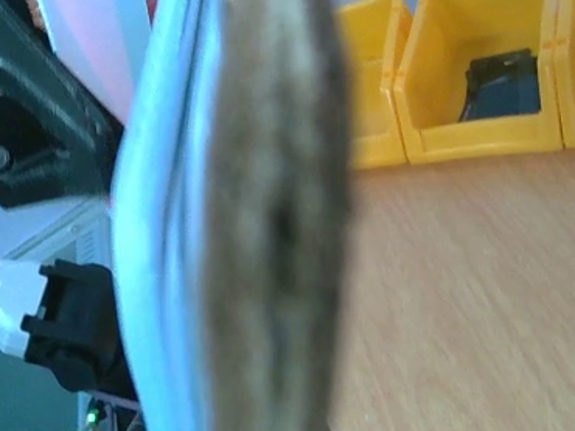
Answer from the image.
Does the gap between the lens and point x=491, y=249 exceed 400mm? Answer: yes
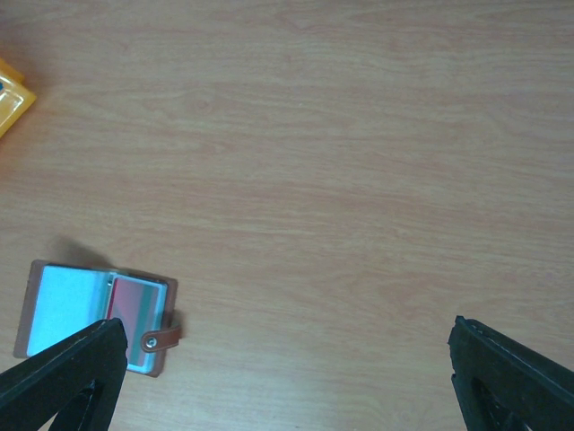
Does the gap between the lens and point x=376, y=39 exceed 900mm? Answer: no
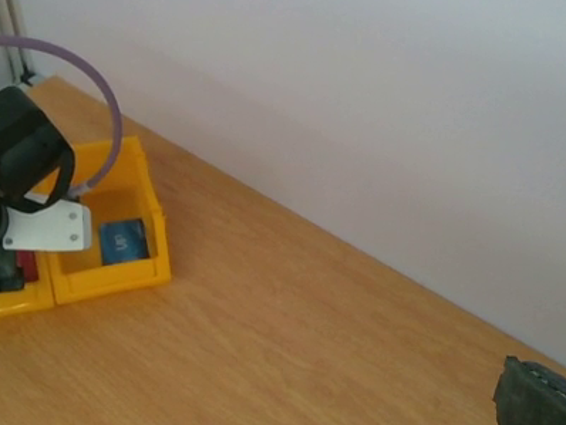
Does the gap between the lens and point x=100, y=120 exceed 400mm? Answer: yes
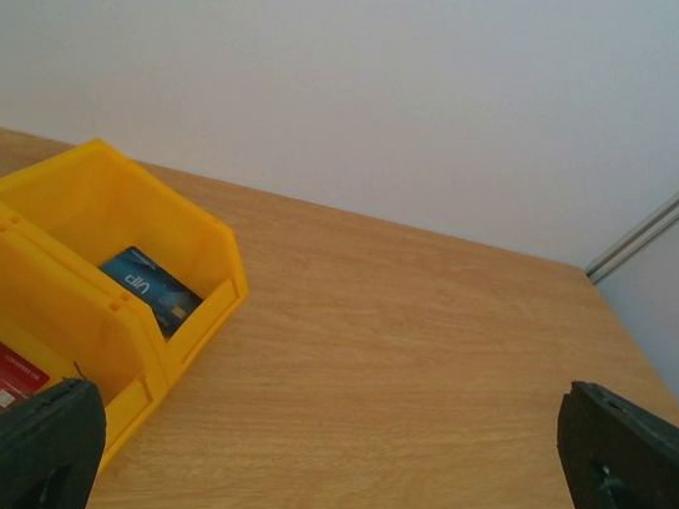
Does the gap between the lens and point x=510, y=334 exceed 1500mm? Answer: no
